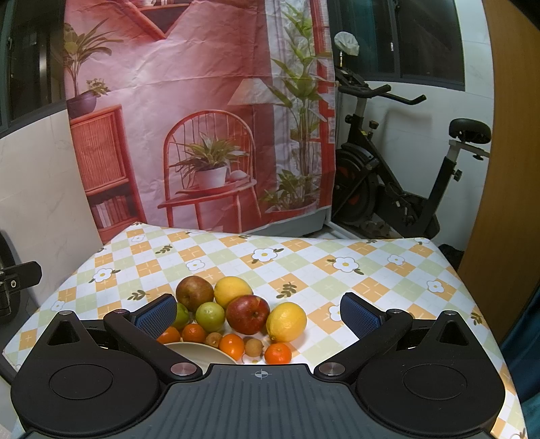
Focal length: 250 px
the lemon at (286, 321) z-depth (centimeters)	33.2
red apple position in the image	(247, 314)
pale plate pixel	(199, 355)
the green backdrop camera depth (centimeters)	not in frame
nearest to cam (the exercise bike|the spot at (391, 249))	spot at (391, 249)
